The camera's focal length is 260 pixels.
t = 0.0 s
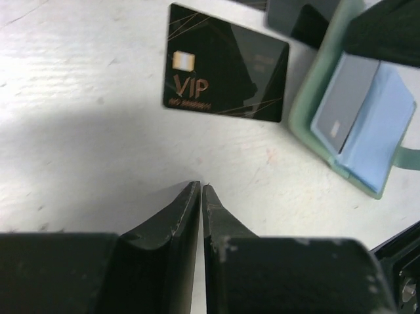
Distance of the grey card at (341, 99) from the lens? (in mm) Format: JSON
{"result_mm": 173}
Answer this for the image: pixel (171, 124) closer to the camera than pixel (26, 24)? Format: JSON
{"result": false}
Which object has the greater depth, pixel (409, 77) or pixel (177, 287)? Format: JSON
{"result": "pixel (409, 77)"}
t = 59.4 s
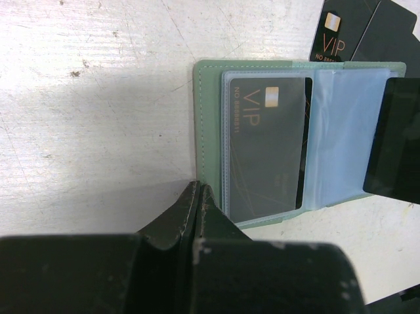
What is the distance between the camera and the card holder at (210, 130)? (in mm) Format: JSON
{"result_mm": 142}
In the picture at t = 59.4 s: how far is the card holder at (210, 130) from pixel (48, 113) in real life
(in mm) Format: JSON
{"result_mm": 78}
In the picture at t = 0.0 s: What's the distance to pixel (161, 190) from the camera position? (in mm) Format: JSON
{"result_mm": 142}
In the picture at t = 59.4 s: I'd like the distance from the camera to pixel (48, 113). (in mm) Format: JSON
{"result_mm": 116}
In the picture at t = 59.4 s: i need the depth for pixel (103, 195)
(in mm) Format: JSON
{"result_mm": 134}
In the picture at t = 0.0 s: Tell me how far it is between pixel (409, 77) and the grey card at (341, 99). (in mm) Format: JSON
{"result_mm": 130}
